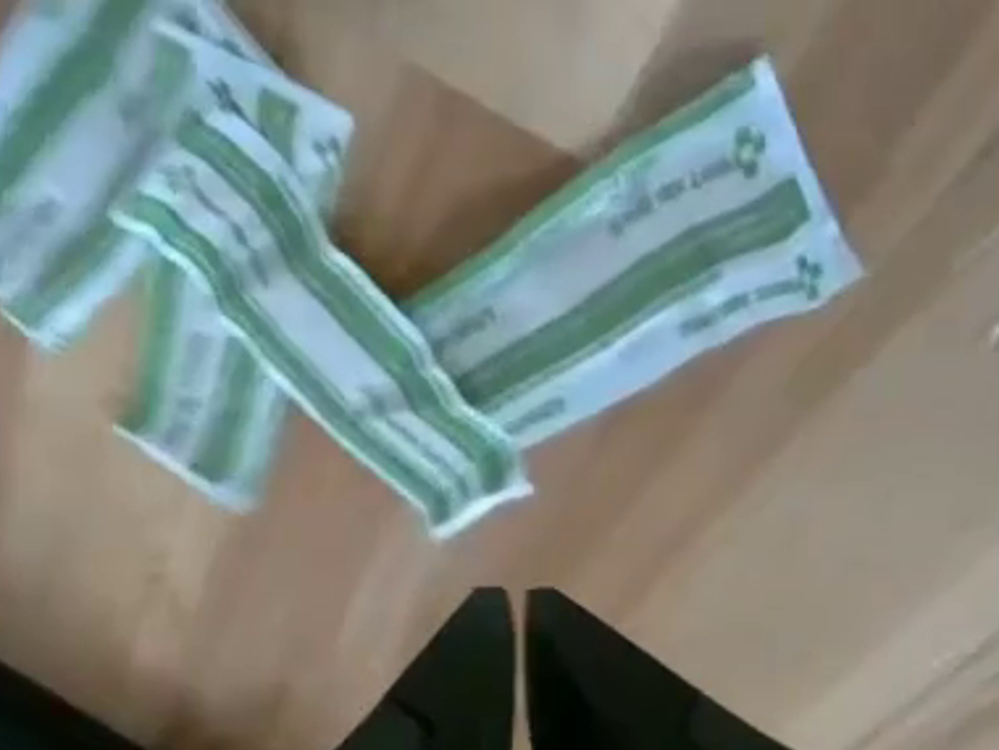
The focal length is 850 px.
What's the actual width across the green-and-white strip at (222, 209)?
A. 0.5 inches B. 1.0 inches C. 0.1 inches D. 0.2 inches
B. 1.0 inches

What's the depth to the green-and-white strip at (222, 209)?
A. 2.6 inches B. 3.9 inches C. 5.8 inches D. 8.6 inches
C. 5.8 inches

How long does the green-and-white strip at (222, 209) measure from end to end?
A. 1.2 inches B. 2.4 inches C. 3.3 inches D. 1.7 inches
C. 3.3 inches

